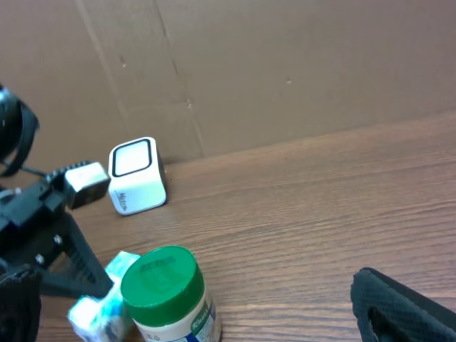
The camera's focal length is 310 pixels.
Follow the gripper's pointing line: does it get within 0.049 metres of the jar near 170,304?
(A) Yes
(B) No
(B) No
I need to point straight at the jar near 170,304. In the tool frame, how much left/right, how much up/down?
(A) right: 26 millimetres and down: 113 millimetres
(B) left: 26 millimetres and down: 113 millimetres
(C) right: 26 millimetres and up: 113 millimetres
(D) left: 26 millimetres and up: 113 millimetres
(B) left: 26 millimetres and down: 113 millimetres
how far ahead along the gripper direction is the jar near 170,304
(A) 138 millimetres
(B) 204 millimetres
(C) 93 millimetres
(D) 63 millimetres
(C) 93 millimetres
